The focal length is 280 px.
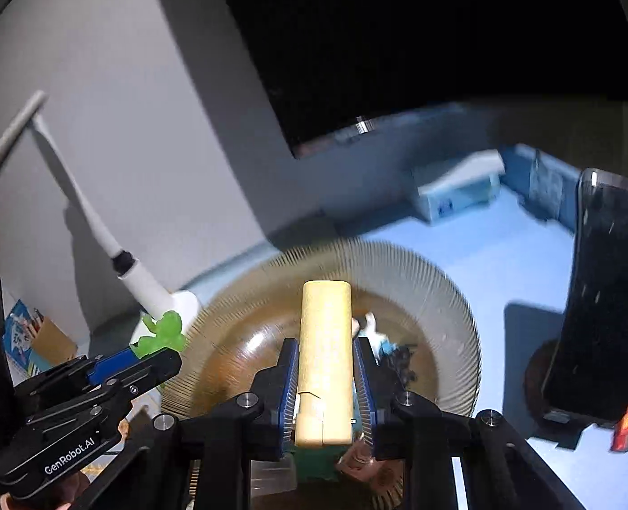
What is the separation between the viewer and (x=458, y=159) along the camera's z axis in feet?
1.121

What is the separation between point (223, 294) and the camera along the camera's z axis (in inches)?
11.51

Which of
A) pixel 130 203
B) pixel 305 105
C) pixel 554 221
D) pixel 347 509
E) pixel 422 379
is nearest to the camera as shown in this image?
pixel 347 509

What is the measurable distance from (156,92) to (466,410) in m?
0.472

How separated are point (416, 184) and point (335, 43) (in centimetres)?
22.7

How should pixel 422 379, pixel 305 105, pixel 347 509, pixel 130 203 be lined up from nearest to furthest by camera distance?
pixel 347 509 < pixel 422 379 < pixel 305 105 < pixel 130 203

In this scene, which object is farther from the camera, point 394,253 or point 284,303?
point 284,303

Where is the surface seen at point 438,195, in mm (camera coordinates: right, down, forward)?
(169, -84, 348)

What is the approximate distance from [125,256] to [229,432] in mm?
391

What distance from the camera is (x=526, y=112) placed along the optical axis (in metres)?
0.361

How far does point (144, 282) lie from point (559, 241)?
1.955 feet

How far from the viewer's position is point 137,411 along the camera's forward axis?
0.283m

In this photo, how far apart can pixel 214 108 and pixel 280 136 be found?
0.103 meters

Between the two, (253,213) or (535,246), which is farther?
(253,213)

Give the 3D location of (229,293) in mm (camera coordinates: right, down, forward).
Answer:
(-94, 42, 295)

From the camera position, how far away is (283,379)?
87 millimetres

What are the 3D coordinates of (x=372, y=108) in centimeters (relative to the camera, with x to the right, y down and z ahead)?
(5.9, -15.4, 25.6)

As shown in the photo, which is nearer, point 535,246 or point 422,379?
point 422,379

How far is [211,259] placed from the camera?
0.450 meters

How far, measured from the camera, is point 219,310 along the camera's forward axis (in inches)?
11.32

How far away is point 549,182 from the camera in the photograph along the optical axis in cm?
26.1

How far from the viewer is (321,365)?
0.107 meters

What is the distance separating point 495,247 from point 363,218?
0.695ft
